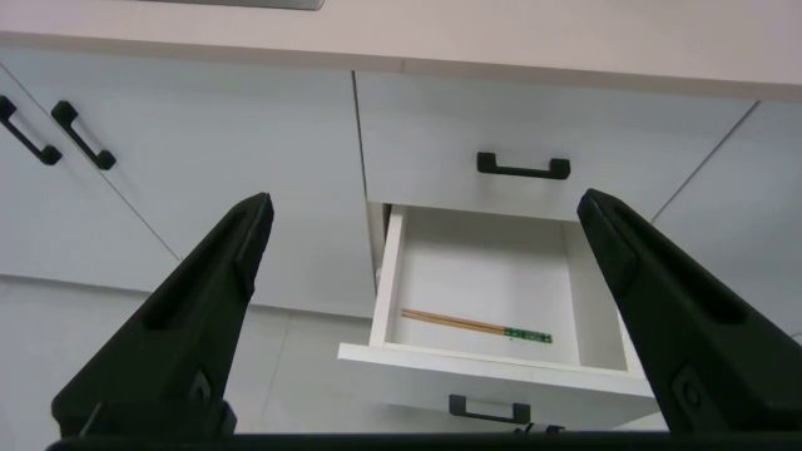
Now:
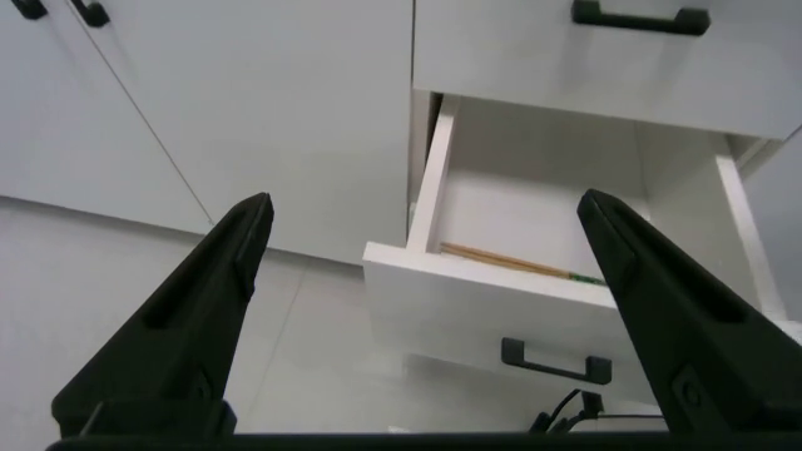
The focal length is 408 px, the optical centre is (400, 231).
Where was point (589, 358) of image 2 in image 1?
[514, 405]
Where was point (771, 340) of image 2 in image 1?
on the gripper
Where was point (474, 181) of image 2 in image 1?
[427, 247]
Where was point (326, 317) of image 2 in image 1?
[312, 361]
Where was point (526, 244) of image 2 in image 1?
[473, 303]
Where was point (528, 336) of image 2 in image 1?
[468, 393]
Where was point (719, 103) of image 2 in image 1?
hidden
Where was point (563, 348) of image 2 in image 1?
[499, 398]
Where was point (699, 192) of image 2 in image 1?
[598, 261]
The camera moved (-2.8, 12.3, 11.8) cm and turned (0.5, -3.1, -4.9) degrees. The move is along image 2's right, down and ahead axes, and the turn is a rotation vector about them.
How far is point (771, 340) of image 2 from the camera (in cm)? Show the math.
In image 1: it moves with the camera, so can't triangulate
Depth ≈ 8.0 cm
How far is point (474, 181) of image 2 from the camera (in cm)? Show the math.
In image 1: (427, 247)
Lens distortion: small
Corrected for the turn = (427, 247) rotated by (-0.5, 3.1, 4.9) degrees = (448, 254)
Shift in y = 254 - 181 = 73 px
Pixels from centre = 254 - 231 = 23 px
Depth = (focal length * move down - pixels from centre * move ahead) / shift = (408 * 12.3 - 23 * 11.8) / 73 = (5018.4 - 271.4) / 73 = 4747 / 73 = 65.0 cm
